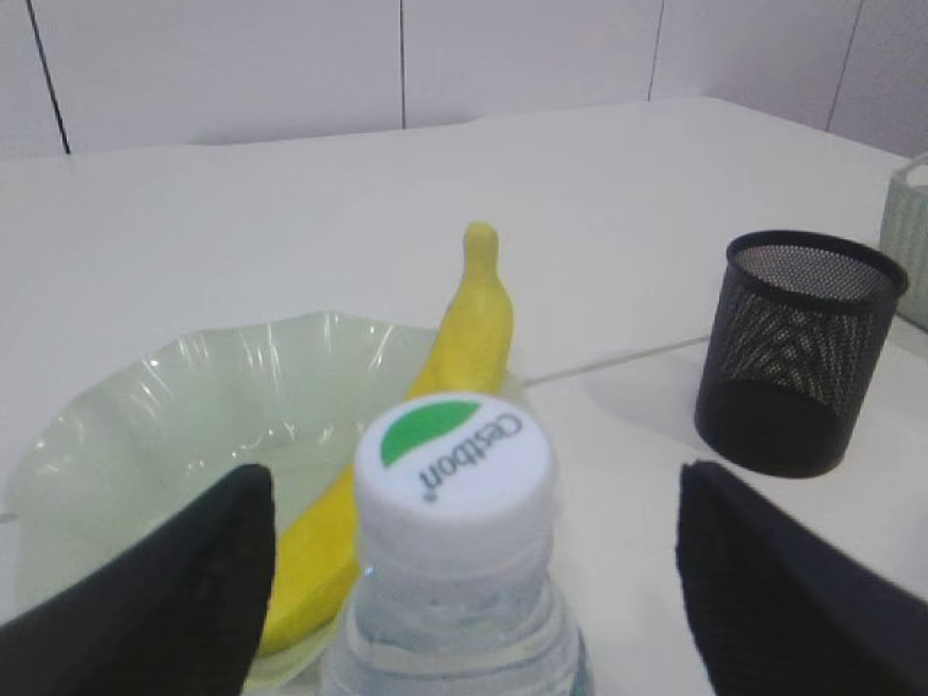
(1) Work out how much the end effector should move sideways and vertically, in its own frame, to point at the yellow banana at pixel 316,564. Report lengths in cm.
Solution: 6.1cm to the left, 11.4cm down.
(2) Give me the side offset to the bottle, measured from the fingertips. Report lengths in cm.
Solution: 0.4cm to the left.
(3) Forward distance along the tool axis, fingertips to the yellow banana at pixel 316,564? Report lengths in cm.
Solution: 12.4cm.
